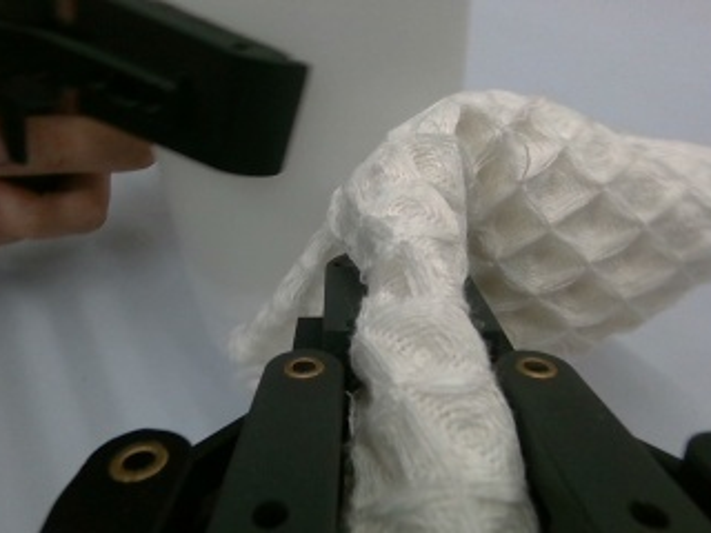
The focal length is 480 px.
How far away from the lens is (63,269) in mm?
213

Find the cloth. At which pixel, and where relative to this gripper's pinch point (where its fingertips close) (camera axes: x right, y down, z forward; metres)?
(549, 223), offset (0.036, -0.016, -0.002)

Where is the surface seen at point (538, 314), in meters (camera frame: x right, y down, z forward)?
(0.049, 0.013, 0.130)

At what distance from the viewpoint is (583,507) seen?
0.05 metres

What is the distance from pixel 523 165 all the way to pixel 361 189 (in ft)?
0.13

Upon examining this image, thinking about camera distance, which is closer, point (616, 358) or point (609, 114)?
point (616, 358)

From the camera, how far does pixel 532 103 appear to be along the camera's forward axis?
0.364 feet

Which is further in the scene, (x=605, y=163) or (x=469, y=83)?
(x=469, y=83)

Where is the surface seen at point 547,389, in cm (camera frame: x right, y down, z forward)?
(2.8, 1.8, 7.0)

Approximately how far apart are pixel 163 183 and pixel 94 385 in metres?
0.11

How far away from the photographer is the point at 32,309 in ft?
0.66

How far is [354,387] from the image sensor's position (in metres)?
0.08

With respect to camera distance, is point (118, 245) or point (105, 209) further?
point (118, 245)

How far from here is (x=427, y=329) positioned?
2.81 inches

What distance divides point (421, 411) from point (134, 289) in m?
0.17

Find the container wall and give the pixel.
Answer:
[383,67]

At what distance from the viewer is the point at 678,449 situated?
13.1cm

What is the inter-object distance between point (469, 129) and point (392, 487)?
7.7 centimetres

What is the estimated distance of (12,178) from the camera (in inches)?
6.13
